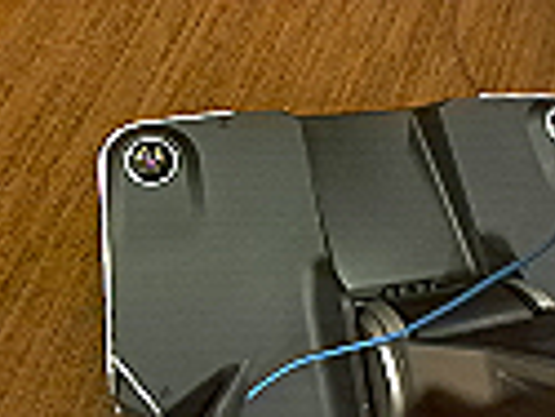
Input: I'm checking: pixel 352,317 further than 89 centimeters from the camera?
Output: no
Input: How much distance separates the camera from pixel 166,201? A rough figure will do.
Output: The depth is 44 centimeters.
Input: What's the range from the camera to pixel 15,365? A rough figure will do.
Output: Roughly 65 centimeters from the viewpoint.
Input: When you look at this picture and think about how far things are from the camera, which would you say is nearer, pixel 6,139 or pixel 290,121?
Output: That's pixel 290,121.
Input: please estimate depth for pixel 28,68
A rough figure will do.
Output: Approximately 72 centimeters.
Input: If I'm looking through this camera, how far away is pixel 15,148? A rough figure will do.
Output: 70 centimeters, roughly.
